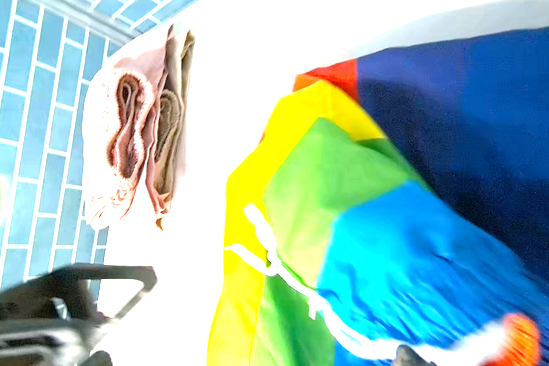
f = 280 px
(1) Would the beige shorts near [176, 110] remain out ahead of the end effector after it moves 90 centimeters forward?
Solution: no
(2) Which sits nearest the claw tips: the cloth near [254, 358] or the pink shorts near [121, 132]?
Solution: the cloth
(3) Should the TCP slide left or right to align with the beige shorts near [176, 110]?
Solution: left
